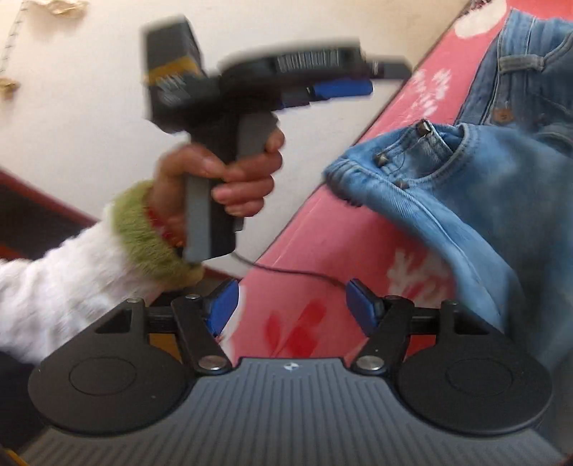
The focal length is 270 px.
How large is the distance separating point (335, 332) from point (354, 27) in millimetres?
1034

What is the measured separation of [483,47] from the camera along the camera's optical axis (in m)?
0.227

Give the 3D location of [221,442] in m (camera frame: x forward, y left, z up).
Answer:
(0.035, 0.012, -0.036)

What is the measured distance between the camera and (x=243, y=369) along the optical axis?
0.058m

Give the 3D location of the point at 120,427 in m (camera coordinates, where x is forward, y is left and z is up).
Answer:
(0.032, 0.033, -0.036)

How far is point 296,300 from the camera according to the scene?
13.25 inches

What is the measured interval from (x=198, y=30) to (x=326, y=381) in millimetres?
1027

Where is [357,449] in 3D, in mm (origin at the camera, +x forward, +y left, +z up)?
(34, -11, -36)

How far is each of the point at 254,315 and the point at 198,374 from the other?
37.1 cm

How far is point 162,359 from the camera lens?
57 millimetres

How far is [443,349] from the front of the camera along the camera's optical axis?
0.191 feet

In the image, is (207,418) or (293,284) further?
(293,284)

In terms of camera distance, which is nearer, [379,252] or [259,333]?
[379,252]

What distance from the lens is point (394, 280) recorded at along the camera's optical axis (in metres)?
0.223

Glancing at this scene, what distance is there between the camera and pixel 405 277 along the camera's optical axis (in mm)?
214

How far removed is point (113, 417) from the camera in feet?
0.112

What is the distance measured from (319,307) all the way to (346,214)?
11.9 cm

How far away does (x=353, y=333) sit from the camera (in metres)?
0.237

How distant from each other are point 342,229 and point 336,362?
27.0 cm

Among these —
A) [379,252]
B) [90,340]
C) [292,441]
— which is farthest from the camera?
[379,252]

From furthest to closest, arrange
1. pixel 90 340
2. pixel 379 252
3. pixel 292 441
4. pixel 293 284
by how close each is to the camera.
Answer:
pixel 293 284, pixel 379 252, pixel 90 340, pixel 292 441

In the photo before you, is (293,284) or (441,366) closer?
(441,366)

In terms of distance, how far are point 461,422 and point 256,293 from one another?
0.414 m
